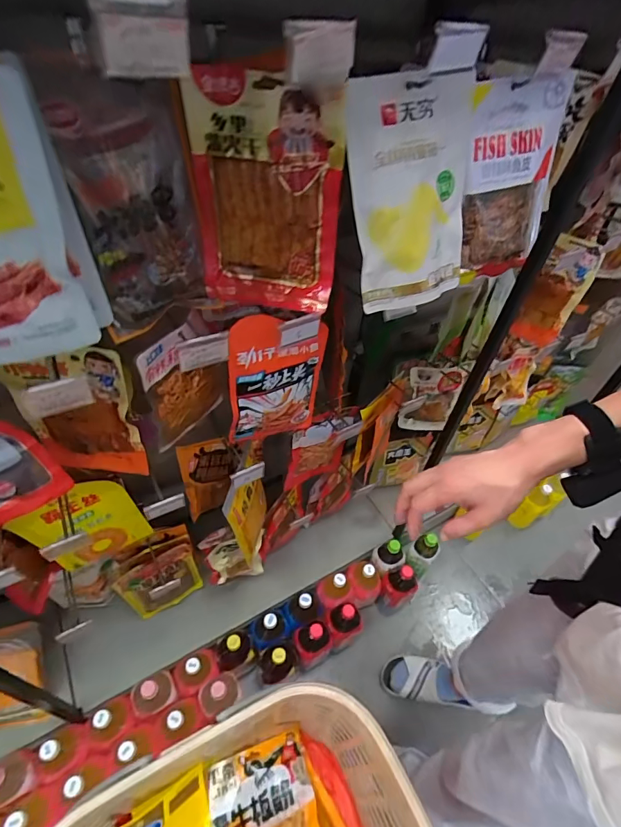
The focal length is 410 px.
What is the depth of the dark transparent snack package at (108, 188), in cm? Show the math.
Endpoints: (55, 60), (148, 321)
Physical span ≈ 31.1 cm
Span in pixels = √((148 - 55)² + (321 - 60)²) = 277 px
Depth = focal length × physical span / span in pixels = 410 × 31.1 / 277 = 46.0 cm
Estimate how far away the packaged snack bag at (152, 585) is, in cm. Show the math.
Endpoints: (115, 591), (193, 554)
Physical span ≈ 20.3 cm
Span in pixels = √((193 - 115)² + (591 - 554)²) = 86 px
Depth = focal length × physical span / span in pixels = 410 × 20.3 / 86 = 96.8 cm
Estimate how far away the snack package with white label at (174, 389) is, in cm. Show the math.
Endpoints: (194, 312), (160, 451)
Physical span ≈ 21.4 cm
Span in pixels = √((194 - 160)² + (451 - 312)²) = 143 px
Depth = focal length × physical span / span in pixels = 410 × 21.4 / 143 = 61.4 cm
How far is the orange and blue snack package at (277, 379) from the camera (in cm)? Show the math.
Endpoints: (263, 314), (263, 439)
Physical span ≈ 19.6 cm
Span in pixels = 439 - 314 = 125 px
Depth = focal length × physical span / span in pixels = 410 × 19.6 / 125 = 64.3 cm
